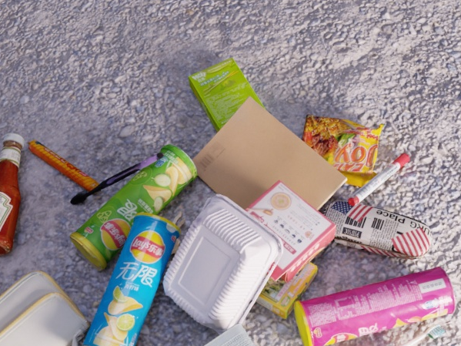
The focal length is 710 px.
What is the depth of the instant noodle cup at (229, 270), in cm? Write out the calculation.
Opposite edges: (254, 218), (189, 315)
True span across the line of sight ≈ 16.2 cm
Span in the image = √((254 - 189)² + (315 - 218)²) = 117 px
Distance from the camera = focal length · true span / span in the image = 710 · 16.2 / 117 = 98.3 cm
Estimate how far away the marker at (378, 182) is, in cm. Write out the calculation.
Opposite edges: (349, 204), (409, 155)
True span across the line of sight ≈ 11.8 cm
Span in the image = √((409 - 349)² + (204 - 155)²) = 77 px
Distance from the camera = focal length · true span / span in the image = 710 · 11.8 / 77 = 108.8 cm
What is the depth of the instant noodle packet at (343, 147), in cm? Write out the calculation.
Opposite edges: (302, 139), (377, 152)
True span across the line of sight ≈ 12.0 cm
Span in the image = √((377 - 302)² + (152 - 139)²) = 76 px
Distance from the camera = focal length · true span / span in the image = 710 · 12.0 / 76 = 112.1 cm
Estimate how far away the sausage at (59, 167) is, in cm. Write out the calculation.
Opposite edges: (28, 143), (93, 187)
True span across the line of sight ≈ 12.8 cm
Span in the image = √((93 - 28)² + (187 - 143)²) = 78 px
Distance from the camera = focal length · true span / span in the image = 710 · 12.8 / 78 = 116.5 cm
